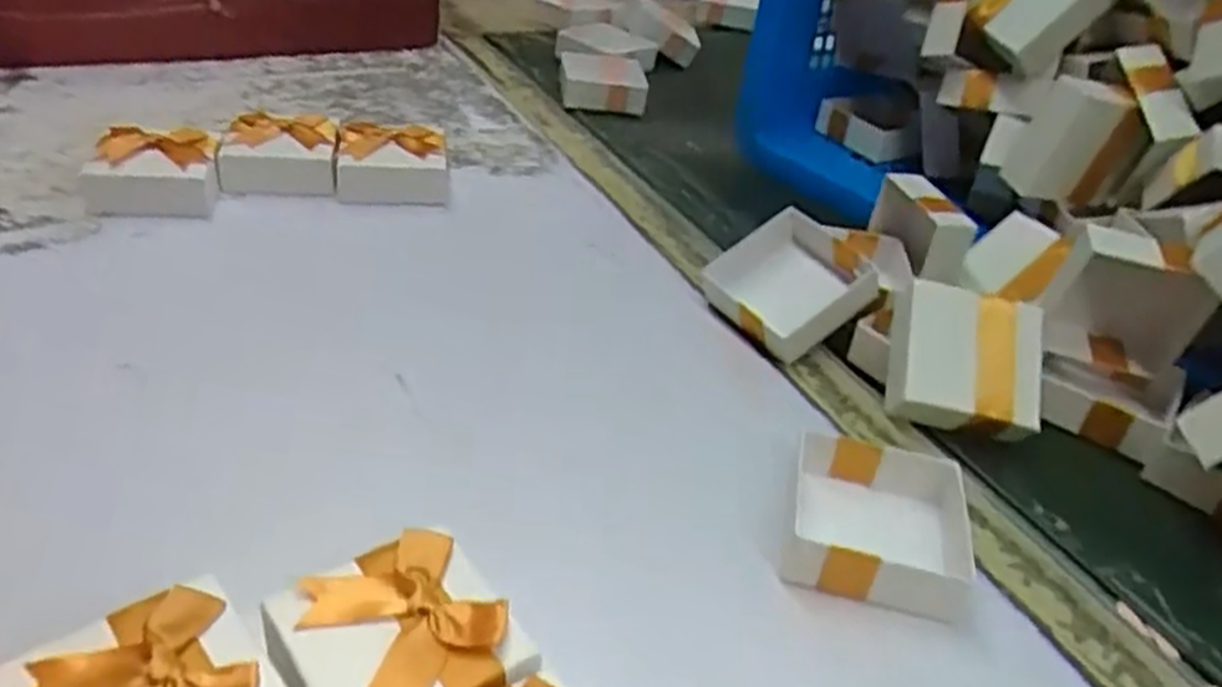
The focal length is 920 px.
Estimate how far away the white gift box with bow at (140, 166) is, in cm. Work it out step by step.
Endpoints: (79, 173), (217, 176)
Physical span ≈ 8.6 cm
Span in pixels = √((217 - 79)² + (176 - 173)²) = 138 px
Distance from the camera = focal length × physical span / span in pixels = 920 × 8.6 / 138 = 57.3 cm
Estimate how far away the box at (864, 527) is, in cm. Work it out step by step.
Endpoints: (790, 510), (973, 550)
Physical span ≈ 8.0 cm
Span in pixels = √((973 - 790)² + (550 - 510)²) = 187 px
Distance from the camera = focal length × physical span / span in pixels = 920 × 8.0 / 187 = 39.4 cm
